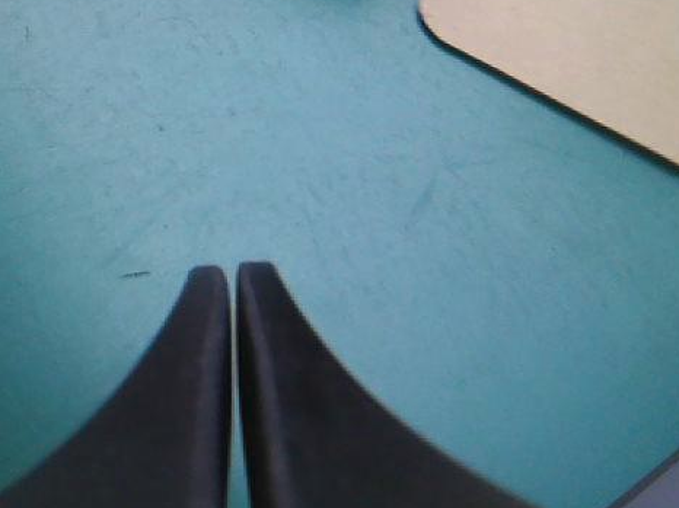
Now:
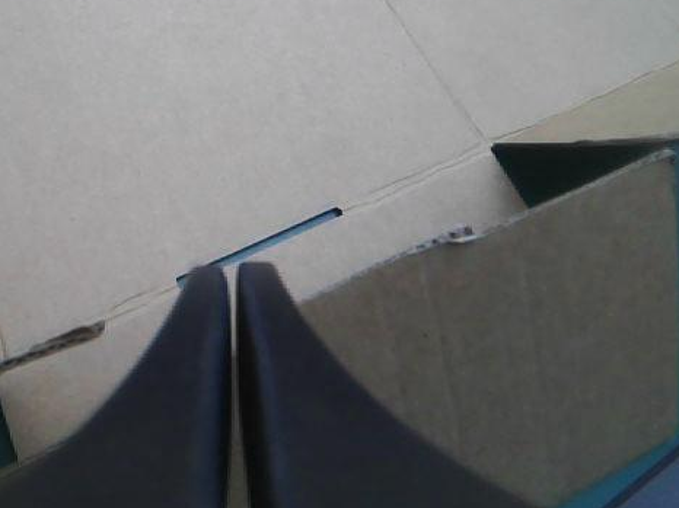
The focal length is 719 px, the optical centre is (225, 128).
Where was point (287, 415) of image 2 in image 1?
on the gripper
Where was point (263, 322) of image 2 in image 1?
on the gripper
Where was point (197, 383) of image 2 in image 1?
on the gripper
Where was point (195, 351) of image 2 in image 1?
on the gripper
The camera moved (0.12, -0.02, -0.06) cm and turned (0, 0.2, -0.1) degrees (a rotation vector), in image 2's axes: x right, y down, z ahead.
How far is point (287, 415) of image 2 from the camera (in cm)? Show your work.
Same point in image 1: it moves with the camera, so can't triangulate
Depth ≈ 7.4 cm
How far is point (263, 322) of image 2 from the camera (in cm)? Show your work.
Same point in image 1: it moves with the camera, so can't triangulate
Depth ≈ 9.5 cm
